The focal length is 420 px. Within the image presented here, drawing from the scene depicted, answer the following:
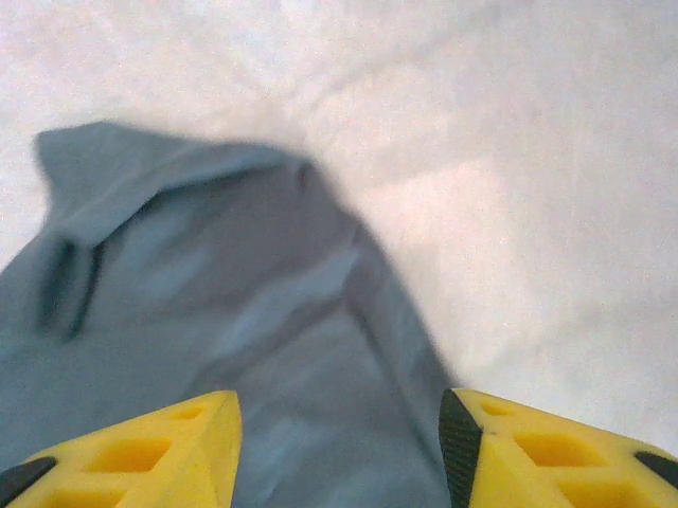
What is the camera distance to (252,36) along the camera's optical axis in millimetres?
237

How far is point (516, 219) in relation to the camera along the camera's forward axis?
0.211 m

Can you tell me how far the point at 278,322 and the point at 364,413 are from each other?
0.222ft

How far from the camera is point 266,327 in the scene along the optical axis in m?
0.232

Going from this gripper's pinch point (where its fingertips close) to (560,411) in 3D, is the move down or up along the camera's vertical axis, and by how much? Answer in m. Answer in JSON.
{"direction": "down", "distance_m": 0.042}

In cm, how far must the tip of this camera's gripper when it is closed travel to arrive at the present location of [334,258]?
13.8

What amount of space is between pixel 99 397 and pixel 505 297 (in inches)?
9.52

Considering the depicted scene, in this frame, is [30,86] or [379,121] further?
[30,86]

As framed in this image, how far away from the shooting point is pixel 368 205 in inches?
8.81

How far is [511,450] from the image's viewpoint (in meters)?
0.065

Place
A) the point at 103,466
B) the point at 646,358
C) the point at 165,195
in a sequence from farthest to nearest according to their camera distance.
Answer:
1. the point at 165,195
2. the point at 646,358
3. the point at 103,466

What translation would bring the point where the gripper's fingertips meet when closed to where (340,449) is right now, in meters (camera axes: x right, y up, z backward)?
(0.002, -0.070, -0.131)

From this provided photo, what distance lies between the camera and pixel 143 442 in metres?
0.071

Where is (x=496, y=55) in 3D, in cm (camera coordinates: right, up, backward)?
(8.4, 10.3, -21.3)

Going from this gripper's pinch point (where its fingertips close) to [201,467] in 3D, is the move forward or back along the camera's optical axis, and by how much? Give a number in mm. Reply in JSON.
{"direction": "back", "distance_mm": 23}

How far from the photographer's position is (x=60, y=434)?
0.247 meters

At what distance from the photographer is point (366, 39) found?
22.6 cm

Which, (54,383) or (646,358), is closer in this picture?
(646,358)

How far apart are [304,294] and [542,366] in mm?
127

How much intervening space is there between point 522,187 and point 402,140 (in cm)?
6.6

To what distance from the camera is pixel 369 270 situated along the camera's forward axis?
0.732 feet

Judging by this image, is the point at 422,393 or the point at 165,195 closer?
the point at 422,393

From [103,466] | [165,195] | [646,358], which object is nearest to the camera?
[103,466]

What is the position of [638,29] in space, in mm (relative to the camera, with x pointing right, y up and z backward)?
(149, 111, -202)

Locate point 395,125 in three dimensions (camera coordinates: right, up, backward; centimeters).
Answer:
(3.3, 7.0, -22.2)

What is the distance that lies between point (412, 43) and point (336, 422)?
0.208 metres

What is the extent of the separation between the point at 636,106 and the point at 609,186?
1.61 inches
